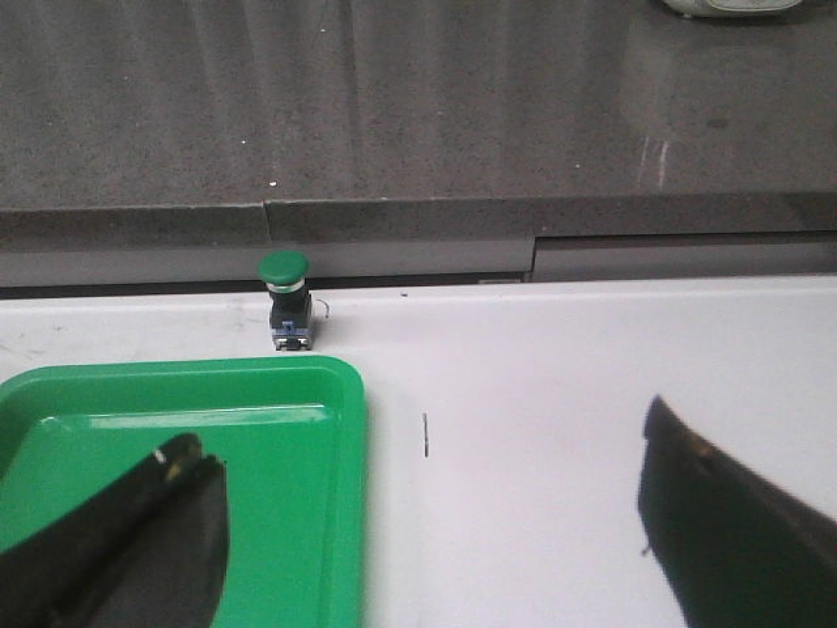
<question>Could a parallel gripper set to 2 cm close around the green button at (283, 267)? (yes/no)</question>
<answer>No.</answer>
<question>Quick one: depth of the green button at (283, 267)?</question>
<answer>Around 483 mm.</answer>
